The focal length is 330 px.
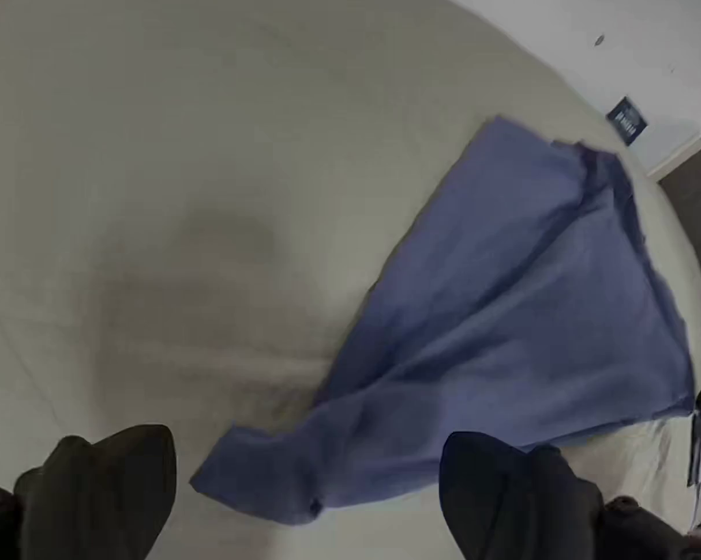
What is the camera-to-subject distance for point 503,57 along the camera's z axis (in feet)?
1.587

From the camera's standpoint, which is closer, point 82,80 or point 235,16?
point 82,80

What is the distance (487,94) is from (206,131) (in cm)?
33.4

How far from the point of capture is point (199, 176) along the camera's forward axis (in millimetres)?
159

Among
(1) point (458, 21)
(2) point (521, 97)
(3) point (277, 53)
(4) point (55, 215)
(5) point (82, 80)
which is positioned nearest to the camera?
(4) point (55, 215)

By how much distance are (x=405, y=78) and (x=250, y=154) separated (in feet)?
0.617

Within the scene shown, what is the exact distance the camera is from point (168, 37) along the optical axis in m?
0.191

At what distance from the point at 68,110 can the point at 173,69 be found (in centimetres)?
8.1

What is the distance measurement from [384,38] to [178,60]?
22.6 centimetres

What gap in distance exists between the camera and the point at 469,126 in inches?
11.00

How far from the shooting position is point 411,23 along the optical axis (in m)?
0.364

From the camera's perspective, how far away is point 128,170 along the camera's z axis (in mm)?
145

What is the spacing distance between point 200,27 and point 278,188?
19.1cm

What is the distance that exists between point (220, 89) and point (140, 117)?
58 millimetres

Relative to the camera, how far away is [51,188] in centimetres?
12.7

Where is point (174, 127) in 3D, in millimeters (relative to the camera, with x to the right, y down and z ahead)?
(-103, -94, 163)

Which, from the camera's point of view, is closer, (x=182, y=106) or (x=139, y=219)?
(x=139, y=219)

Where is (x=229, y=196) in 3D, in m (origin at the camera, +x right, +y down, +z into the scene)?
(-0.063, -0.045, 0.161)

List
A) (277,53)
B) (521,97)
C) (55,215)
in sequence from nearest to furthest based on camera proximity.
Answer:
(55,215), (277,53), (521,97)

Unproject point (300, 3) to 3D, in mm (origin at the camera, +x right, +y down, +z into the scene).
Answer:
(-45, -312, 278)

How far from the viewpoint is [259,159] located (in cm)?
17.5

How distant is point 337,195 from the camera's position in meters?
0.186

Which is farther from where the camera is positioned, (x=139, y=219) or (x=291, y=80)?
(x=291, y=80)
